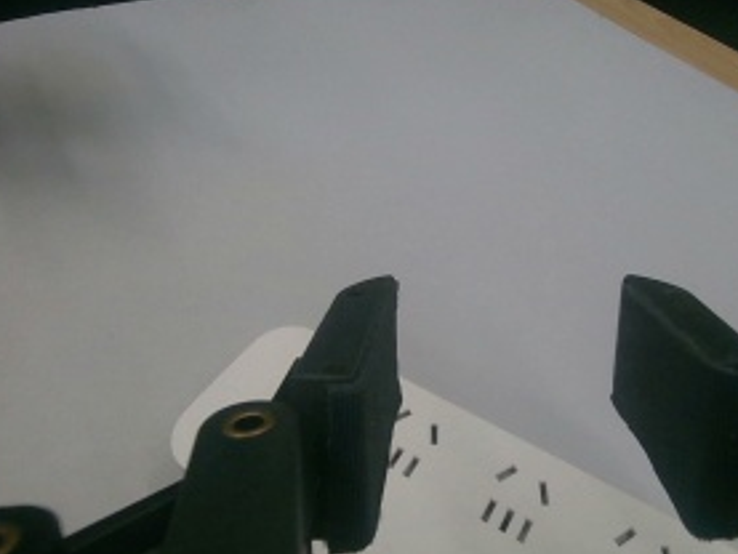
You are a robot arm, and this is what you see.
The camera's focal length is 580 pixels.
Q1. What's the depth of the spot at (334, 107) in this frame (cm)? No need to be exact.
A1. 40 centimeters

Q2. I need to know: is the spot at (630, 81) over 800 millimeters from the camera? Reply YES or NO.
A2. NO

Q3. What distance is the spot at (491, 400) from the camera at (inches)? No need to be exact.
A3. 10 inches

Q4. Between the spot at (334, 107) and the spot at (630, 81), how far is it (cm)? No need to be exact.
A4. 22 centimeters

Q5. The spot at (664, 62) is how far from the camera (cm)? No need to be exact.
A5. 44 centimeters

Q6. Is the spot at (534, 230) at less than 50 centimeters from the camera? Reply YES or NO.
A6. YES

